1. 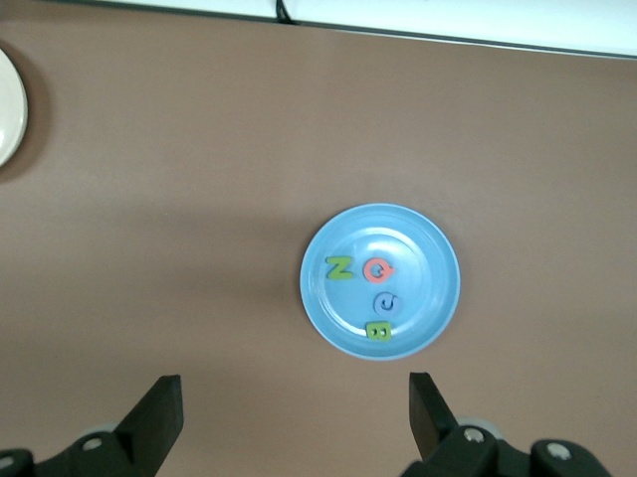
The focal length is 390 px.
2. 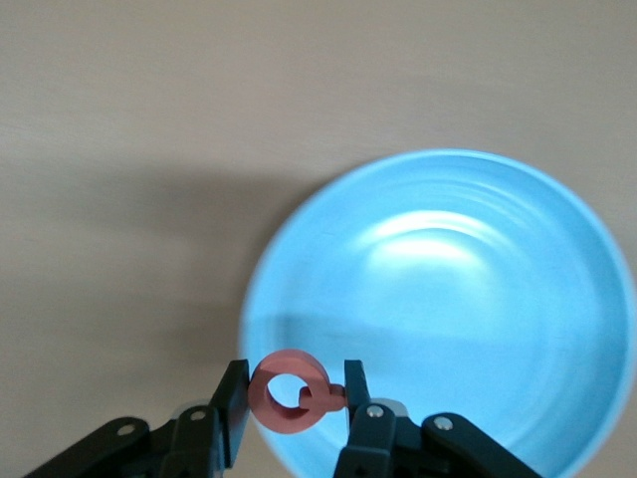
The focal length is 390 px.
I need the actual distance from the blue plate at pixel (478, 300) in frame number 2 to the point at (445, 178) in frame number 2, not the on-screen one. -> around 70 millimetres
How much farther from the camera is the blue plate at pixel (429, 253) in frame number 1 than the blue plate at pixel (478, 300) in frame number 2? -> 282 millimetres
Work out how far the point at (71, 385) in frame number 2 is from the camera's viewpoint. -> around 213 millimetres
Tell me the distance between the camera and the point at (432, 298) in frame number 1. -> around 493 millimetres
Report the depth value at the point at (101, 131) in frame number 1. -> around 516 millimetres
